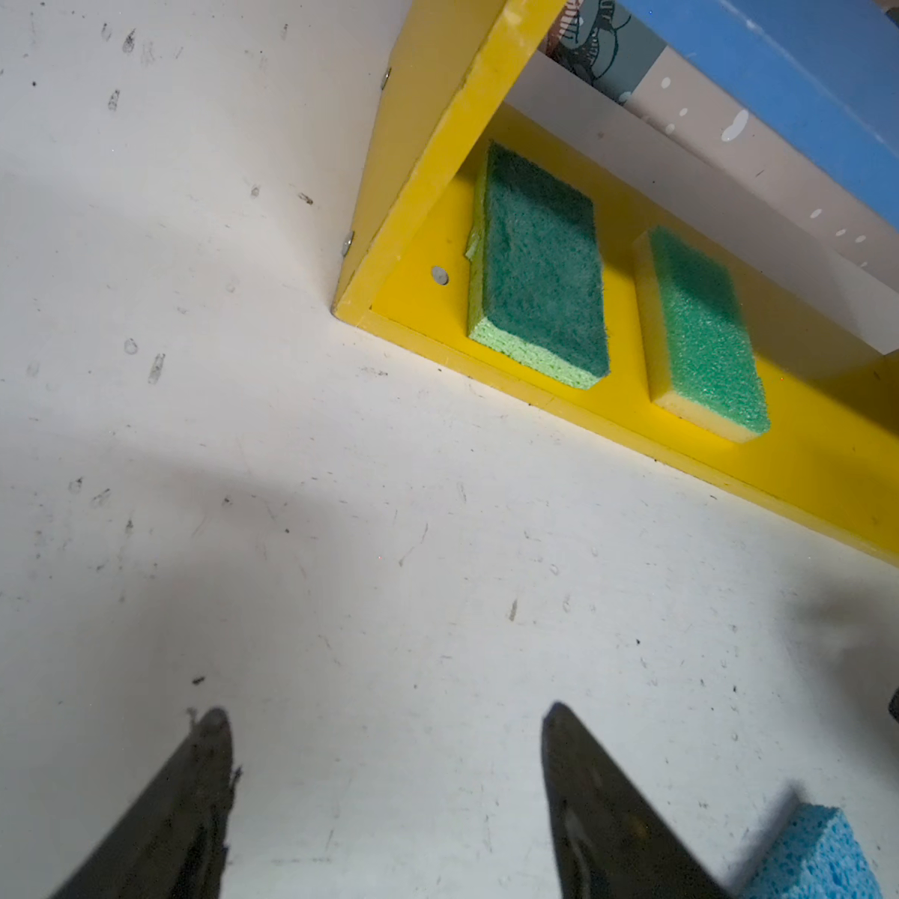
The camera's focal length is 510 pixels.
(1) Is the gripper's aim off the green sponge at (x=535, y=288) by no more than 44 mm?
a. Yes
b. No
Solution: b
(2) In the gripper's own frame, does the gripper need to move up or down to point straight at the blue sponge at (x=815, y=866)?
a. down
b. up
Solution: a
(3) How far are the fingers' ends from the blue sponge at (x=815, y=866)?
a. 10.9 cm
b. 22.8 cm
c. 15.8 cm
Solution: b
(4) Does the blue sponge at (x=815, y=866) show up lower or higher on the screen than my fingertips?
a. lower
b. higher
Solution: a
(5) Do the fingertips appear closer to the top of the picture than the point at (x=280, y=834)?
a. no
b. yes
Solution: b
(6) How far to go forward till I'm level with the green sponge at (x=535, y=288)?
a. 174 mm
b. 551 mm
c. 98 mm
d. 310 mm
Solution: a
